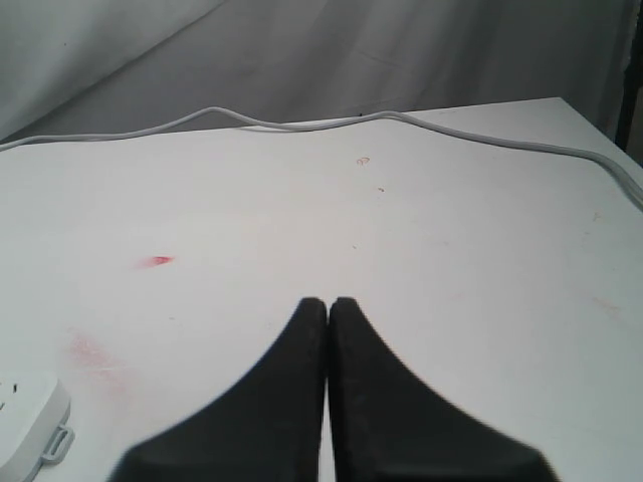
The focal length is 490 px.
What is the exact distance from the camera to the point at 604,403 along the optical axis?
0.29 meters

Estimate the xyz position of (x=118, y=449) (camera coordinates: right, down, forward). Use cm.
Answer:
(-11.9, 13.5, 29.4)

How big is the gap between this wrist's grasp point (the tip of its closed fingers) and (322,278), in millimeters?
285

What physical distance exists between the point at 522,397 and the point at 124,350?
0.27 meters

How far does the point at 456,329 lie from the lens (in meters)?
0.35

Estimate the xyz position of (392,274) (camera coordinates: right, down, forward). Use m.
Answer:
(0.058, 0.044, 0.401)

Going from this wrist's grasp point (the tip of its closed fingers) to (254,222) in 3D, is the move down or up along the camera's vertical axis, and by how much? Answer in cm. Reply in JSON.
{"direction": "up", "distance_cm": 3.1}

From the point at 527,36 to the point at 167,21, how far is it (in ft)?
2.05

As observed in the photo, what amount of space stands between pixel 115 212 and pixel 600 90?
88.0 centimetres

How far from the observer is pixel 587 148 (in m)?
0.55

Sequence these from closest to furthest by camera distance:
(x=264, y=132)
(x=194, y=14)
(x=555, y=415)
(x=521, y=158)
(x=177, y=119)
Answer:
(x=555, y=415) → (x=521, y=158) → (x=264, y=132) → (x=194, y=14) → (x=177, y=119)

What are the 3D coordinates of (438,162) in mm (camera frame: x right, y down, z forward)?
(130, -64, 549)

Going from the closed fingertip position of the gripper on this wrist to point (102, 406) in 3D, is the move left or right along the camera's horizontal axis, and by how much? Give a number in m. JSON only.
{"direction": "left", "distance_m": 0.141}

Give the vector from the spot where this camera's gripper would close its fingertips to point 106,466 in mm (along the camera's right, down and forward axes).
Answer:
(-124, 107, 166)

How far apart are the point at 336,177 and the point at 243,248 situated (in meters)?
0.15

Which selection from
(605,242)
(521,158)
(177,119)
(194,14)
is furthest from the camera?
(177,119)

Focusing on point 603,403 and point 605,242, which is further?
point 605,242

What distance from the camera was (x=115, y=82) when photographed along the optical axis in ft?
2.92

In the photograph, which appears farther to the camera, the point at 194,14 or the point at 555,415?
the point at 194,14

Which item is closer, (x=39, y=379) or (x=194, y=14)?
(x=39, y=379)

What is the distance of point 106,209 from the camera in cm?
52.3

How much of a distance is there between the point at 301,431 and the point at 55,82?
969mm

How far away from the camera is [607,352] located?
323 millimetres

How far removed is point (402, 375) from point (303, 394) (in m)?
0.02

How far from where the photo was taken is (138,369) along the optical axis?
0.34 metres

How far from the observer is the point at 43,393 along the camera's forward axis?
29.5 cm

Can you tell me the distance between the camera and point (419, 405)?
0.07m
